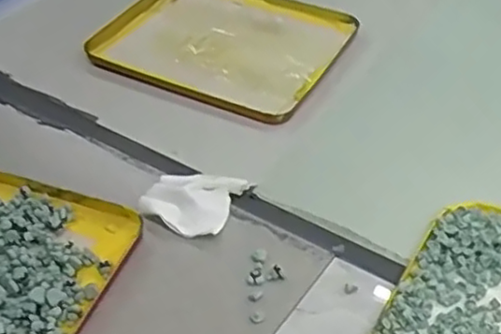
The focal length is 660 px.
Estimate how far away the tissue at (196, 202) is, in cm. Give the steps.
Edge pixels: (151, 187), (254, 187)
Physical span ≈ 9.0 cm
Span in the image = 254 − 151 = 103 px
Distance from the camera = focal length × physical span ÷ span in the image = 660 × 9.0 ÷ 103 = 57.7 cm
